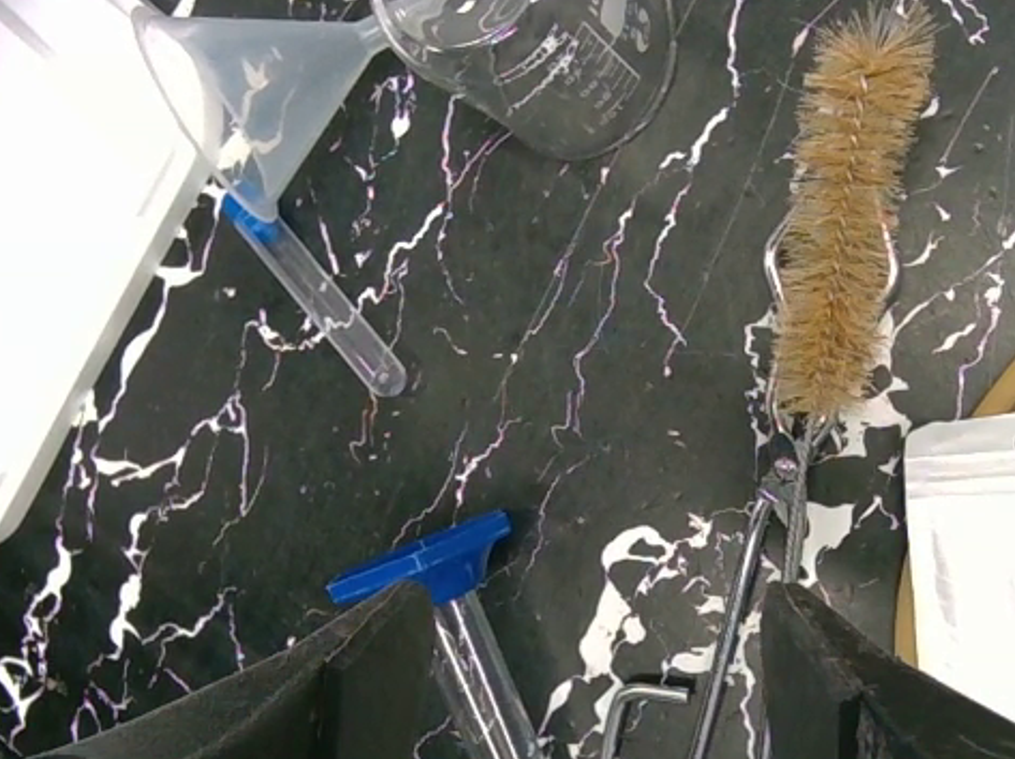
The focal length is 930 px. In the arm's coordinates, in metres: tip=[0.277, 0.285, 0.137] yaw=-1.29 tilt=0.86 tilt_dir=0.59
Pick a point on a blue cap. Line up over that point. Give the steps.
Blue cap: at (438, 562)
Where the gripper would land: (748, 527)
Gap right in the image ≈ -0.074 m
Gap up in the image ≈ -0.007 m
Image right, in the arm's axes = (cos(yaw), sin(yaw)) = (cos(-1.29), sin(-1.29)) = (0.277, -0.961)
Image up, in the arm's axes = (-sin(yaw), cos(yaw)) = (0.961, 0.277)
Move = gap right × image right + gap up × image up = -0.074 × (0.277, -0.961) + (-0.007) × (0.961, 0.277) = (-0.027, 0.069) m
New position = tip + move = (0.277, 0.285) + (-0.027, 0.069) = (0.250, 0.354) m
Distance to move = √((-0.027)² + 0.069²) = 0.074 m
Lined up before the move (within 0.02 m)? 0.074 ≥ 0.02, so no
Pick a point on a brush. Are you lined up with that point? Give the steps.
Brush: at (868, 91)
Where the gripper would land: (748, 527)
Gap right in the image ≈ 0.036 m
Gap up in the image ≈ 0.103 m
Image right, in the arm's axes = (cos(yaw), sin(yaw)) = (cos(-1.29), sin(-1.29)) = (0.277, -0.961)
Image up, in the arm's axes = (-sin(yaw), cos(yaw)) = (0.961, 0.277)
Move = gap right × image right + gap up × image up = 0.036 × (0.277, -0.961) + 0.103 × (0.961, 0.277) = (0.109, -0.006) m
New position = tip + move = (0.277, 0.285) + (0.109, -0.006) = (0.386, 0.279) m
Distance to move = √(0.109² + (-0.006)²) = 0.109 m
Lined up (within 0.02 m)? 0.109 ≥ 0.02, so no
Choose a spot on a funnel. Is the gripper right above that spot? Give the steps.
Funnel: at (254, 76)
Where the gripper would land: (748, 527)
Gap right in the image ≈ -0.160 m
Gap up in the image ≈ 0.143 m
Image right, in the arm's axes = (cos(yaw), sin(yaw)) = (cos(-1.29), sin(-1.29)) = (0.277, -0.961)
Image up, in the arm's axes = (-sin(yaw), cos(yaw)) = (0.961, 0.277)
Move = gap right × image right + gap up × image up = -0.160 × (0.277, -0.961) + 0.143 × (0.961, 0.277) = (0.093, 0.193) m
New position = tip + move = (0.277, 0.285) + (0.093, 0.193) = (0.370, 0.478) m
Distance to move = √(0.093² + 0.193²) = 0.214 m
Lined up (within 0.02 m)? 0.214 ≥ 0.02, so no
